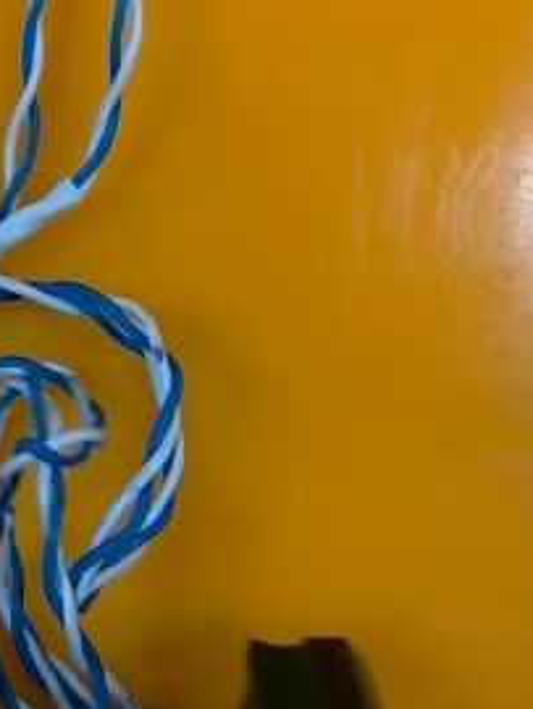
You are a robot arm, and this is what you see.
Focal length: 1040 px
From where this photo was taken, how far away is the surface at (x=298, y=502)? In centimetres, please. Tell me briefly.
The depth is 11.5 cm.

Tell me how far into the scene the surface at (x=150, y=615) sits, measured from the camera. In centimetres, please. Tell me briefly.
Depth: 11.3 cm.

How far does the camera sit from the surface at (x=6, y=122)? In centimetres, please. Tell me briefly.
I'd estimate 10.8 cm.

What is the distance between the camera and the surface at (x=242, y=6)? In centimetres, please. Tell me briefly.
Approximately 11.1 cm.

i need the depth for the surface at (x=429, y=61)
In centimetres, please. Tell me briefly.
The depth is 11.5 cm.

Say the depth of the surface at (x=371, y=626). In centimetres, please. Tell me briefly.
11.7 cm from the camera.

